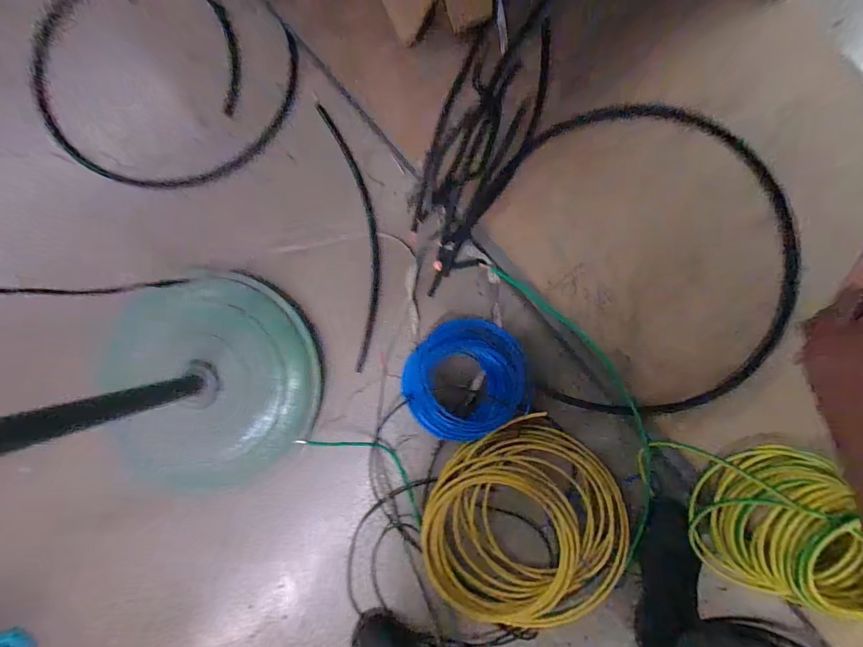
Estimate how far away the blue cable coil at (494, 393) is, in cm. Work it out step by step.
Endpoints: (401, 380), (527, 380)
Physical size ≈ 23.0 cm
Size in pixels = 527 - 401 = 126 px
Focal length ≈ 380 px
Depth = focal length · physical size / size in pixels = 380 · 23.0 / 126 = 69.4 cm
